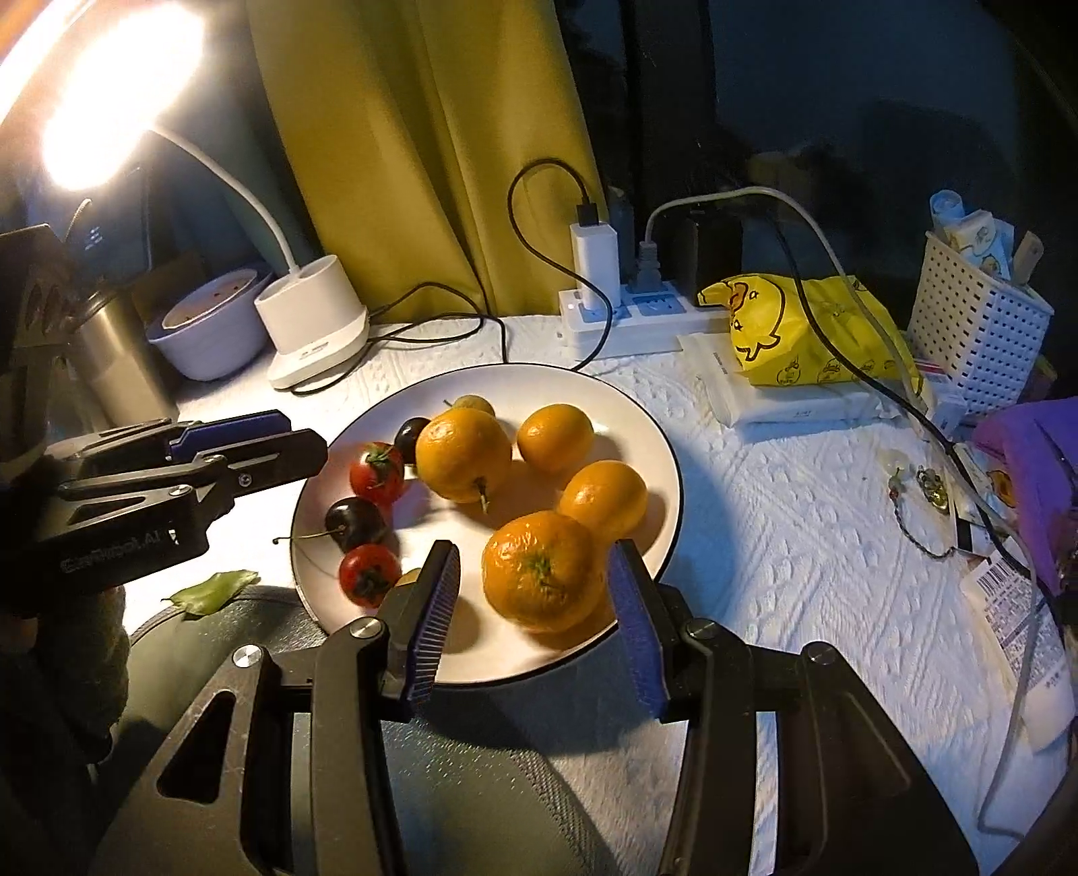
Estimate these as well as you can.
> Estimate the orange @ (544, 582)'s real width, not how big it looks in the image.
roughly 0.041 metres
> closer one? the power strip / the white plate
the white plate
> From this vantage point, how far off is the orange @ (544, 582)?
roughly 0.129 metres
